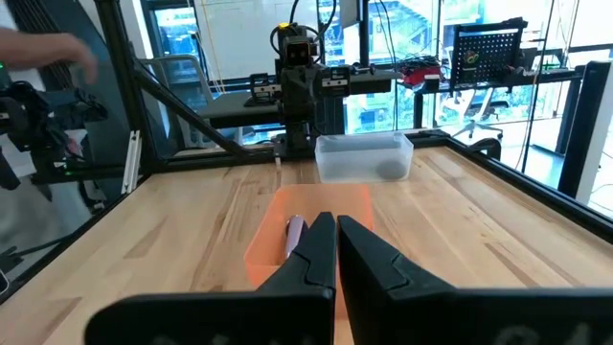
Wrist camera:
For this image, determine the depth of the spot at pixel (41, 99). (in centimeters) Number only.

69.8

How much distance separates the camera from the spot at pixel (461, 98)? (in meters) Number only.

3.407

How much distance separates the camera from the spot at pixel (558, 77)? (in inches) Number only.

90.5

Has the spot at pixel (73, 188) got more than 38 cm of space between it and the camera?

Yep.

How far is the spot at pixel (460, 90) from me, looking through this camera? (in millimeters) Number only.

2247

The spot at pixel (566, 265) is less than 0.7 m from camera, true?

Yep.

